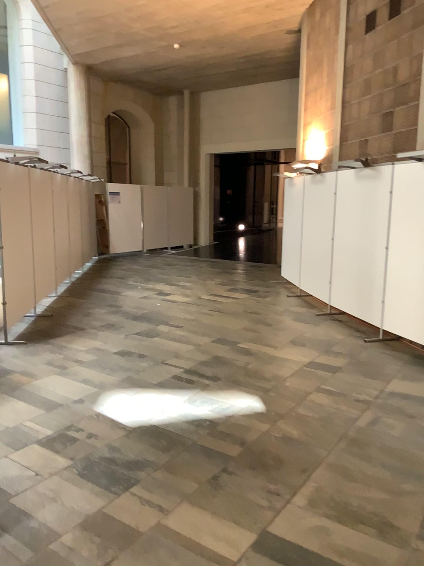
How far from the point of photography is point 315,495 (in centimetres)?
253

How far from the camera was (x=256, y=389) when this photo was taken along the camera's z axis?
12.9 ft

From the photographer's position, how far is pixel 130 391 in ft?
12.6

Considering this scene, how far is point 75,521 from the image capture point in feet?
7.54

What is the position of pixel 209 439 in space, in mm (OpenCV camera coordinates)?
(-9, 1081, 3117)

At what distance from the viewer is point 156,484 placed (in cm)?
261

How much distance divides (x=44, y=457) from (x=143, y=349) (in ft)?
6.64

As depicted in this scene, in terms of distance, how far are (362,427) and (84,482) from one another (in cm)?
190

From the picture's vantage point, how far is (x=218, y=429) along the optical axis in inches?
129

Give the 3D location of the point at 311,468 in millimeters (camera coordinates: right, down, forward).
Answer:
(593, 1135, 2781)

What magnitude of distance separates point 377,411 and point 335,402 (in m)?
0.31

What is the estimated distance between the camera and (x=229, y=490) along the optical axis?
256cm

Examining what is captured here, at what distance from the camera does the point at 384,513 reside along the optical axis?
7.86 ft

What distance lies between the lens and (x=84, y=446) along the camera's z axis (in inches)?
118

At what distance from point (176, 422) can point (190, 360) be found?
1226 mm

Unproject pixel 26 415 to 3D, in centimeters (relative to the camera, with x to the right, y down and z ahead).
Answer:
(-134, 101, 341)
